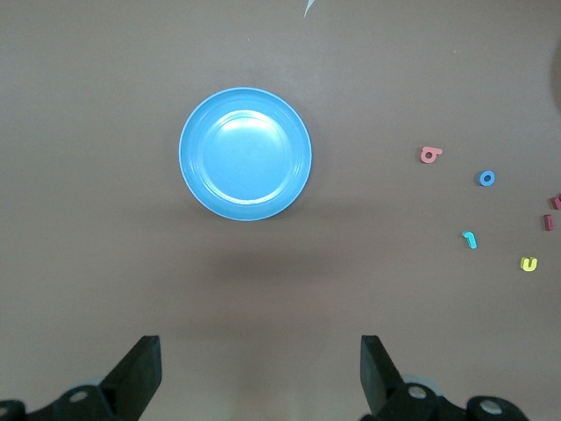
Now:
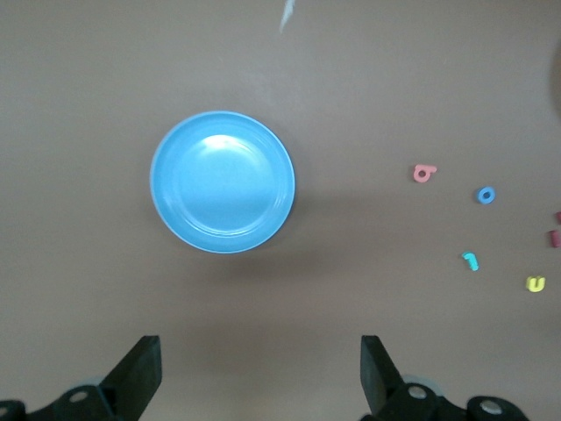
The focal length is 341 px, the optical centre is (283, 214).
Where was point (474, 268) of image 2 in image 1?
[473, 247]
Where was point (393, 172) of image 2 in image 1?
[401, 152]
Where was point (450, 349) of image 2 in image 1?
[447, 322]
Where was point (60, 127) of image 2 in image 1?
[95, 97]
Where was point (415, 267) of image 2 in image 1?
[418, 243]
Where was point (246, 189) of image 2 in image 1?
[266, 162]
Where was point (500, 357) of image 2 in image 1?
[492, 332]
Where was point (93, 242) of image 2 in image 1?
[120, 206]
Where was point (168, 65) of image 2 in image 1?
[199, 43]
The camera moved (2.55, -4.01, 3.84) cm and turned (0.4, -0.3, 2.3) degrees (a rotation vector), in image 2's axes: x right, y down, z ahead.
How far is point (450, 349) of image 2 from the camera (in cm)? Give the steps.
Same point in image 1: (447, 322)
Lens distortion: small
Without the rotation = (447, 322) rotated by (-0.4, 0.3, -2.3) degrees = (454, 318)
Disparity in y = 318 - 349 = -31 px
Pixels from centre = 318 - 214 = 104 px
Depth = (focal length * move down - pixels from centre * move ahead) / disparity = (341 * (-4.01) - 104 * 3.84) / (-31) = (-1367.41 - 399.36) / (-31) = -1766.77 / (-31) = 57.0 cm
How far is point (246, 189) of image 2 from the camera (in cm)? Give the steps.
Same point in image 1: (266, 162)
Lens distortion: small
Without the rotation = (266, 162) rotated by (-0.4, 0.3, -2.3) degrees = (266, 165)
Disparity in y = 165 - 189 = -24 px
Pixels from centre = 165 - 214 = -49 px
Depth = (focal length * move down - pixels from centre * move ahead) / disparity = (341 * (-4.01) - (-49) * 3.84) / (-24) = (-1367.41 - (-188.16)) / (-24) = -1179.25 / (-24) = 49.1 cm
